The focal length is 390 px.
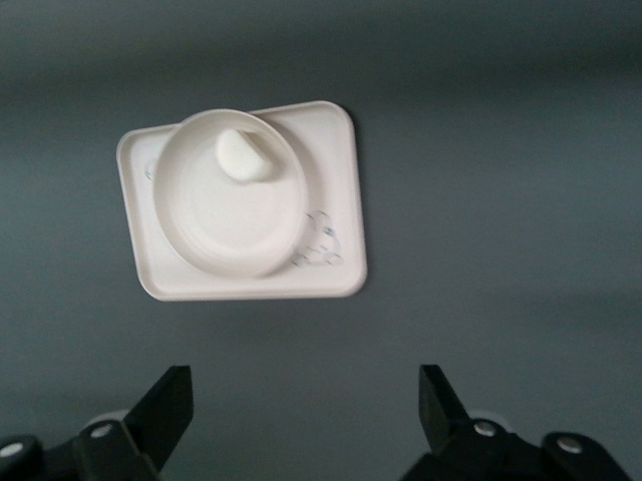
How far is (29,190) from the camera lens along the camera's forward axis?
1.773ft

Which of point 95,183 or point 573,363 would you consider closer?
point 573,363

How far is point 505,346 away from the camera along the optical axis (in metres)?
0.431

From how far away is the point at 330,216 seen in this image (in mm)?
445

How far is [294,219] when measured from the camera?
17.97 inches

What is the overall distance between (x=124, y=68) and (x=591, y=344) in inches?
24.67

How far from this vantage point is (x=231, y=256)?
0.482 meters

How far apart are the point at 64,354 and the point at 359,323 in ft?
1.488

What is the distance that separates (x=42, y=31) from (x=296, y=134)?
367 millimetres

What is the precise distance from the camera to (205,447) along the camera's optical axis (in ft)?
1.802

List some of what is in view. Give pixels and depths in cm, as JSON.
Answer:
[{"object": "small white bun", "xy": [246, 154], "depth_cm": 44.0}, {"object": "rectangular tray", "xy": [340, 180], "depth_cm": 43.5}, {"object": "round cream plate", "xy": [226, 225], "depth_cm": 47.8}]

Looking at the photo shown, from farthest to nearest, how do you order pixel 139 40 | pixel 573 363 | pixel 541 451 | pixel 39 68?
pixel 39 68 > pixel 139 40 > pixel 573 363 > pixel 541 451

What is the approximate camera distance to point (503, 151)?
15.60 inches

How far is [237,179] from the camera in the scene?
1.490 feet

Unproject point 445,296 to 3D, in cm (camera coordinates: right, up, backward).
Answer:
(13.7, -6.1, -43.6)

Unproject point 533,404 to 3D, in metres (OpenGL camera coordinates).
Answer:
(0.238, -0.184, -0.436)

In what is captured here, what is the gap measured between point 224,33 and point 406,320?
391 mm

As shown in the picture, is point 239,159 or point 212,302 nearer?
point 239,159
